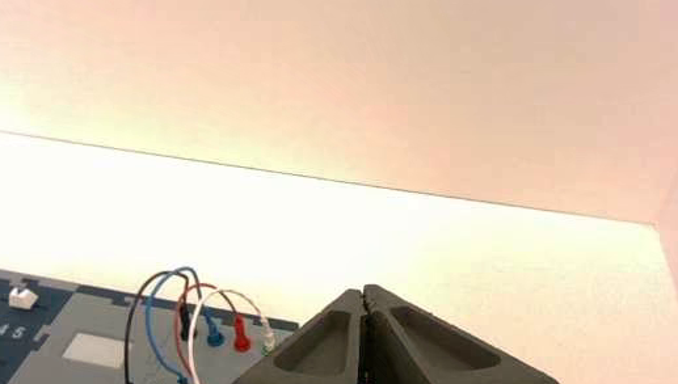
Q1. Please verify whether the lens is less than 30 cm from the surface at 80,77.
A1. no

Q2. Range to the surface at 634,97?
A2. I'd estimate 59.4 cm.

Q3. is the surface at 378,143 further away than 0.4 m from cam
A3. yes

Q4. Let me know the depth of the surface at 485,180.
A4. The depth is 68.9 cm.

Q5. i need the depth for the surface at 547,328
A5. Its depth is about 54.2 cm.

